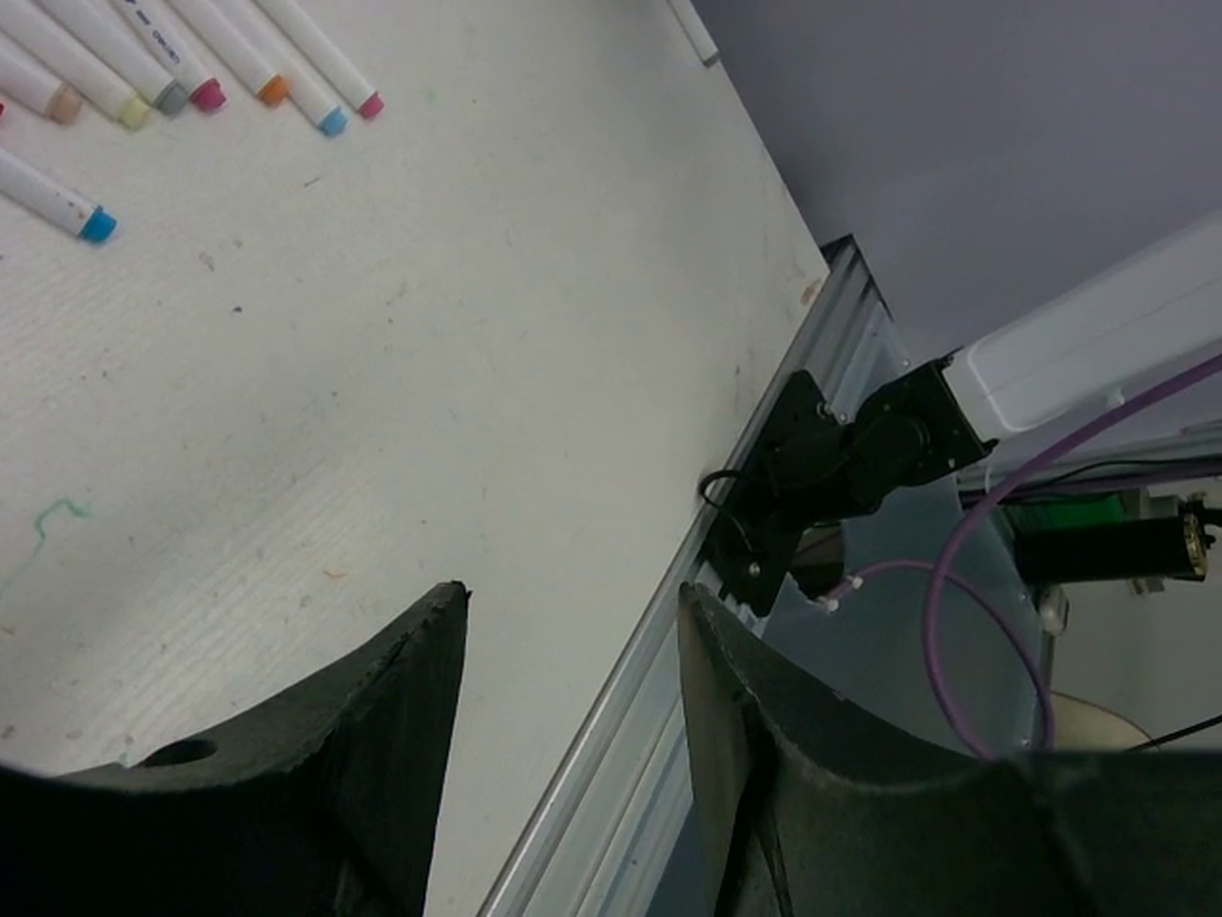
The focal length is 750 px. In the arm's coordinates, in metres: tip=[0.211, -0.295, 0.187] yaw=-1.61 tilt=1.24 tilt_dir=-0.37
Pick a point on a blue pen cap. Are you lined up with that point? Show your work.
Blue pen cap: at (96, 230)
Where the gripper would land if it went straight down: (258, 621)
Error right in the picture ~ -0.072 m
Error up in the picture ~ 0.128 m
Picture right, in the arm's axes = (cos(yaw), sin(yaw)) = (cos(-1.61), sin(-1.61)) = (-0.039, -0.999)
Picture up, in the arm's axes = (-sin(yaw), cos(yaw)) = (0.999, -0.039)
Move = error right * picture right + error up * picture up = -0.072 * (-0.039, -0.999) + 0.128 * (0.999, -0.039) = (0.131, 0.067) m
Target = tip + move = (0.211, -0.295) + (0.131, 0.067) = (0.342, -0.228) m
Distance to move = sqrt(0.131**2 + 0.067**2) = 0.147 m
Lined up (within 0.02 m)? 0.147 >= 0.02, so no
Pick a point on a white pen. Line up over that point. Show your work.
White pen: at (367, 104)
Where the gripper would land if it went straight down: (258, 621)
Error right in the picture ~ 0.016 m
Error up in the picture ~ 0.233 m
Picture right, in the arm's axes = (cos(yaw), sin(yaw)) = (cos(-1.61), sin(-1.61)) = (-0.039, -0.999)
Picture up, in the arm's axes = (-sin(yaw), cos(yaw)) = (0.999, -0.039)
Move = error right * picture right + error up * picture up = 0.016 * (-0.039, -0.999) + 0.233 * (0.999, -0.039) = (0.232, -0.025) m
Target = tip + move = (0.211, -0.295) + (0.232, -0.025) = (0.443, -0.320) m
Distance to move = sqrt(0.232**2 + (-0.025)**2) = 0.233 m
Already lined up (within 0.02 m)? 0.233 >= 0.02, so no
